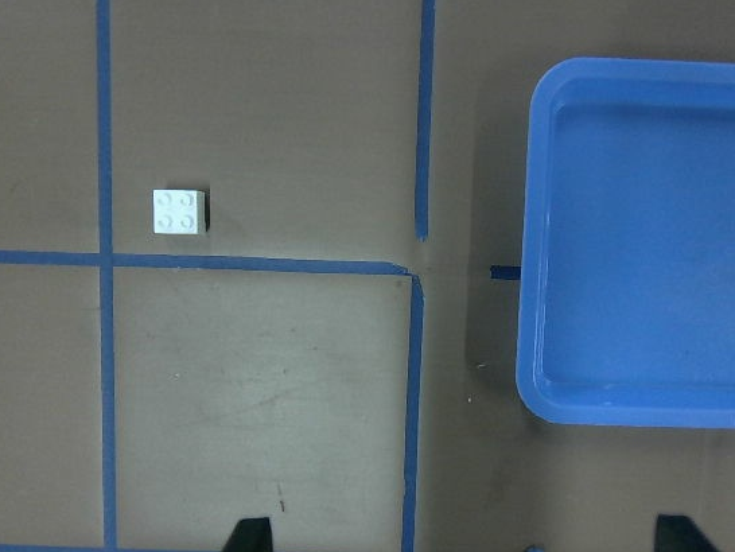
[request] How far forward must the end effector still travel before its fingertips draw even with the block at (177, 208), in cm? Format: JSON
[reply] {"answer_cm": 31.2}
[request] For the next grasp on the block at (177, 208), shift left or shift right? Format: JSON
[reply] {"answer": "left"}
